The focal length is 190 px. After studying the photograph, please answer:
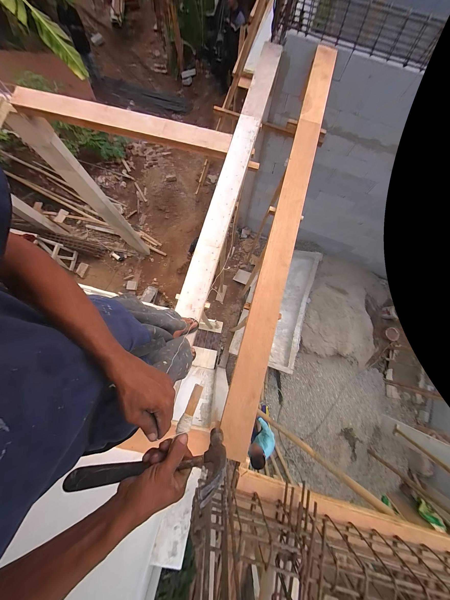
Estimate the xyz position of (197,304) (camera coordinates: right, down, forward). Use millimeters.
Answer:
(-191, 32, 1299)

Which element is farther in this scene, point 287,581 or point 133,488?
point 287,581

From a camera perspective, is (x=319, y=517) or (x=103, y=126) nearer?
(x=319, y=517)

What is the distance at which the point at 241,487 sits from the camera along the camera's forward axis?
101.2 cm

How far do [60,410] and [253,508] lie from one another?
1.28m

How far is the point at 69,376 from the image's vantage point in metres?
0.24

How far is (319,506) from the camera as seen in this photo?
3.419ft

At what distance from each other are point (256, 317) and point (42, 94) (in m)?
2.56

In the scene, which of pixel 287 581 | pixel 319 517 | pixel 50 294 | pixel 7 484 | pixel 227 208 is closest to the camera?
pixel 7 484

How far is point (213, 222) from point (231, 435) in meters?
1.39

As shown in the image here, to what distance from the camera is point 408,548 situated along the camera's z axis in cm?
100.2

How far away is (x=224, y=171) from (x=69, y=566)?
73.67 inches

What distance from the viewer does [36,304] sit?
0.25m

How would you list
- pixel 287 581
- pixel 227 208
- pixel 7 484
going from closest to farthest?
pixel 7 484 < pixel 287 581 < pixel 227 208

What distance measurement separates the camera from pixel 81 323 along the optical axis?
0.27m

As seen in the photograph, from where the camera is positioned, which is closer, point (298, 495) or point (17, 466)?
point (17, 466)

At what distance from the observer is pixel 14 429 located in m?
0.17

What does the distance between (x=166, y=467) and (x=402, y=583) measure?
58.47 inches

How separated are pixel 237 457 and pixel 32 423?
1170 millimetres

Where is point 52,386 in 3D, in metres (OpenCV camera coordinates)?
(-0.194, 0.097, 0.212)

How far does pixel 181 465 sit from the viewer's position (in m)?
0.31

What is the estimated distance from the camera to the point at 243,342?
1196mm

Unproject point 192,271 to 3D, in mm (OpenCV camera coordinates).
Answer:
(-233, -207, 1359)
